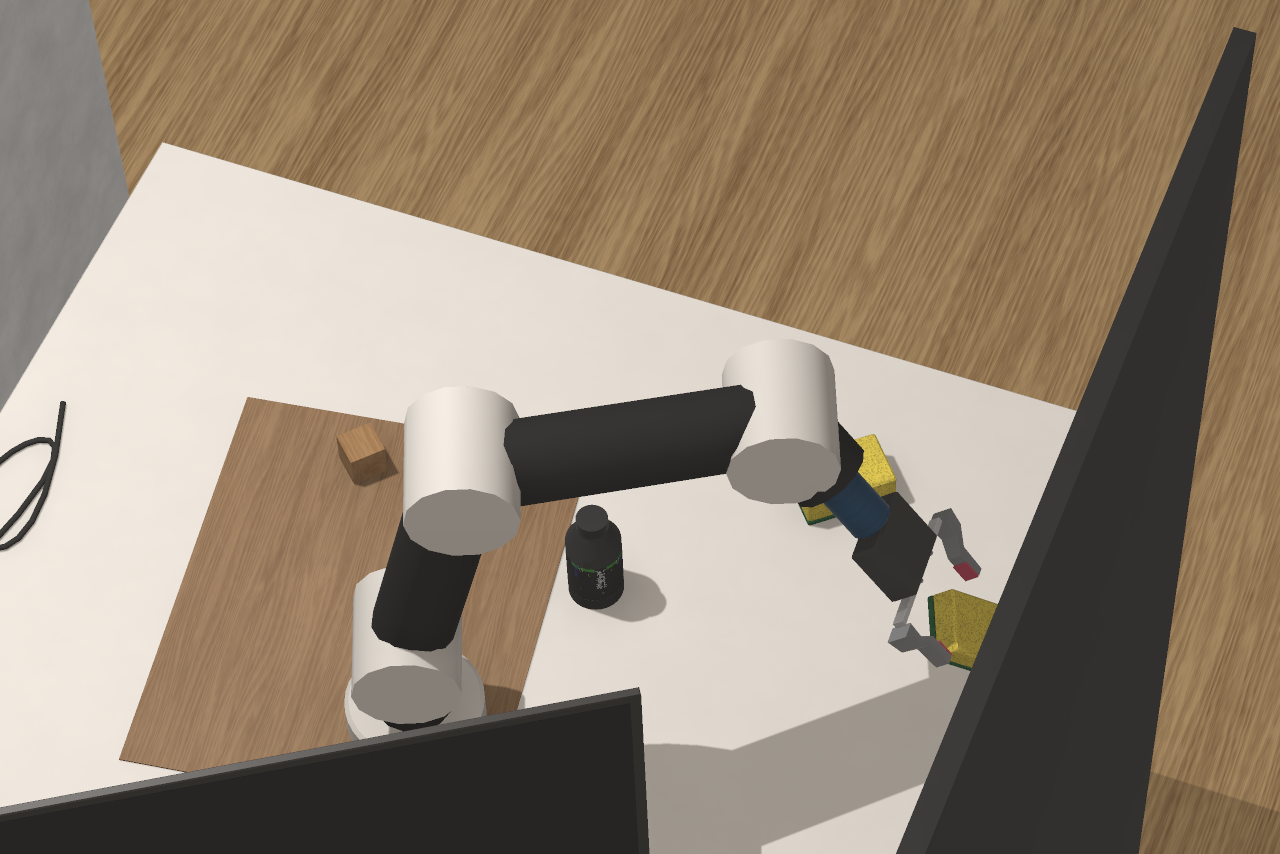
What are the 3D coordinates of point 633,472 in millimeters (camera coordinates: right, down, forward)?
(-5, 38, 3380)

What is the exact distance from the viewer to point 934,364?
196.37 inches

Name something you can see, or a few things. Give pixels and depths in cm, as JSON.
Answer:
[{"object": "block", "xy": [362, 453], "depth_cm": 381.1}]

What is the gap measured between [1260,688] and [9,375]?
155.1 cm

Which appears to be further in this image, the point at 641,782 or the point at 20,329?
the point at 20,329

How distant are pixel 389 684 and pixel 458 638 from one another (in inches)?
3.12

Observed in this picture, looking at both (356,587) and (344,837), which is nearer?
(344,837)

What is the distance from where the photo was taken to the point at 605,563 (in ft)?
12.092

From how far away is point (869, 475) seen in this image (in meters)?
3.783

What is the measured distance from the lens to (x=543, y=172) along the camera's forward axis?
518.8cm

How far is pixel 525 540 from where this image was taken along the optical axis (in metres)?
3.790

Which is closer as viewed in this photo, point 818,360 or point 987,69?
point 818,360

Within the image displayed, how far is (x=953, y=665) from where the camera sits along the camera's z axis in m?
3.560

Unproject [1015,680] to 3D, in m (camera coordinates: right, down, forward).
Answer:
(0.291, 0.197, 3.108)

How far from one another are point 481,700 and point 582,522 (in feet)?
0.613

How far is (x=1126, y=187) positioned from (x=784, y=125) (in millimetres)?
452

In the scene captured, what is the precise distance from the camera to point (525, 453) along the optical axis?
10.972 feet

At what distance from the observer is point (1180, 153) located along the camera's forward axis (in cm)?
517.7
